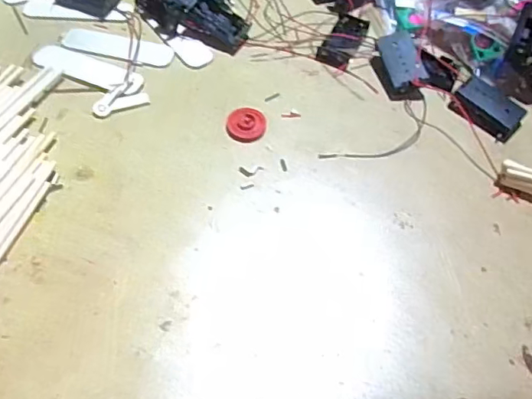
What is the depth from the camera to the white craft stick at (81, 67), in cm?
46.4
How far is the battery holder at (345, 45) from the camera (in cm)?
50.3
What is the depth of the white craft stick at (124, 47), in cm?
49.0
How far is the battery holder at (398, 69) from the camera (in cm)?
47.9
